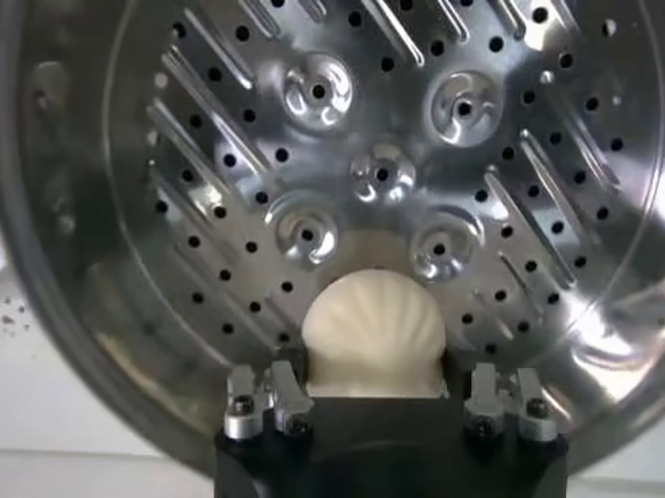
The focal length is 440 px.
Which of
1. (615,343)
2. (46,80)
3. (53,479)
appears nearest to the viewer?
(46,80)

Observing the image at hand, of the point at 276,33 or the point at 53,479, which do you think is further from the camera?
the point at 53,479

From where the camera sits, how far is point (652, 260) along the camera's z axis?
21.1 centimetres

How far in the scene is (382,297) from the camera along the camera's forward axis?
0.768 ft

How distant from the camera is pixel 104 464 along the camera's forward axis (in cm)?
46.0

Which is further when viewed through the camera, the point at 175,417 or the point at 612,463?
the point at 612,463

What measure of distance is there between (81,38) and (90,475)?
422 mm

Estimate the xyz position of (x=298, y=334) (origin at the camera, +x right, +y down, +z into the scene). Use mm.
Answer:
(-19, 50, 259)

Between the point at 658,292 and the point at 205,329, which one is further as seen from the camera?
the point at 205,329

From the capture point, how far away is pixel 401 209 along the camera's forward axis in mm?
230

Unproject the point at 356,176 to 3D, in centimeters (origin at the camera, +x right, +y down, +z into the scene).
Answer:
(1.3, -3.7, 22.7)

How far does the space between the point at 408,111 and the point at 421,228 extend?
5.9cm

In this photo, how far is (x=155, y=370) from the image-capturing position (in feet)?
0.723

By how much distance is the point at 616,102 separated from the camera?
8.18 inches

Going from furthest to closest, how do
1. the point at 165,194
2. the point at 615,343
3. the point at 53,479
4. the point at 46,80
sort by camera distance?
the point at 53,479
the point at 165,194
the point at 615,343
the point at 46,80

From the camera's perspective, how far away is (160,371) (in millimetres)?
223

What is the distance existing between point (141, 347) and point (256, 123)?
0.125 metres

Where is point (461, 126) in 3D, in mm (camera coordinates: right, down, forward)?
(64, -60, 216)

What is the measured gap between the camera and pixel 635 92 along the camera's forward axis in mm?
205

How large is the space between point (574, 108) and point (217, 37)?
0.577 feet

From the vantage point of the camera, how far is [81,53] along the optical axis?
0.650ft

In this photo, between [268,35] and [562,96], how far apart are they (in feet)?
0.472

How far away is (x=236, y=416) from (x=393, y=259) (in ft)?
0.404
